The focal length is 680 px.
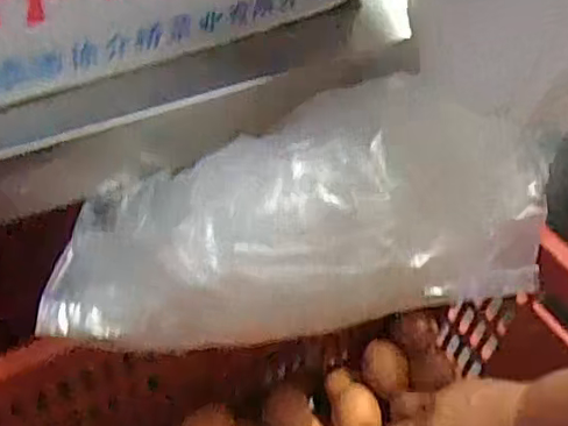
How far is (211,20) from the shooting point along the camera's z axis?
385mm

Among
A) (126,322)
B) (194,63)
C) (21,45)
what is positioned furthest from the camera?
(194,63)

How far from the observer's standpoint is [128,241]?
38.7 centimetres

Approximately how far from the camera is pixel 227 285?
0.35m

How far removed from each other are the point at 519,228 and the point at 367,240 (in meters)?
0.10

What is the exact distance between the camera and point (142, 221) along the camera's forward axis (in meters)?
0.38

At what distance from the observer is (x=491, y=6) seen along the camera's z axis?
1.161 feet

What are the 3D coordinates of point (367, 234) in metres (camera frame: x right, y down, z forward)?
(0.043, 0.011, 0.356)

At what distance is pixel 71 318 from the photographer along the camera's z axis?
35.8cm

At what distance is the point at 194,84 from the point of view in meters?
0.41

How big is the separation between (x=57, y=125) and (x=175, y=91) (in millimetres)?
71

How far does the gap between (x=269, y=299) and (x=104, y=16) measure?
0.559ft

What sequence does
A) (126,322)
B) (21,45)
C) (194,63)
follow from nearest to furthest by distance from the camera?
(21,45) < (126,322) < (194,63)

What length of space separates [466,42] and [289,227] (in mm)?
139

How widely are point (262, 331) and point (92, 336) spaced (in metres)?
0.09

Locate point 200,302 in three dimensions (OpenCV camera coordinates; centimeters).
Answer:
(-4.4, 4.7, 35.9)

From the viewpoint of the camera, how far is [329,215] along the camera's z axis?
34.9 cm

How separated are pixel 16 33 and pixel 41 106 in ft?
0.17

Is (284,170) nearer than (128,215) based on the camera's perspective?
Yes

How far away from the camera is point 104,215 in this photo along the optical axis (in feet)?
1.27

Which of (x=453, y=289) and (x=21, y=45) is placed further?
(x=453, y=289)

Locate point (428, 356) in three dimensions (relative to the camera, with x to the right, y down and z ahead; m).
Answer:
(0.133, 0.132, 0.642)

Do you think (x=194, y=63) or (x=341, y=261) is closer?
(x=341, y=261)
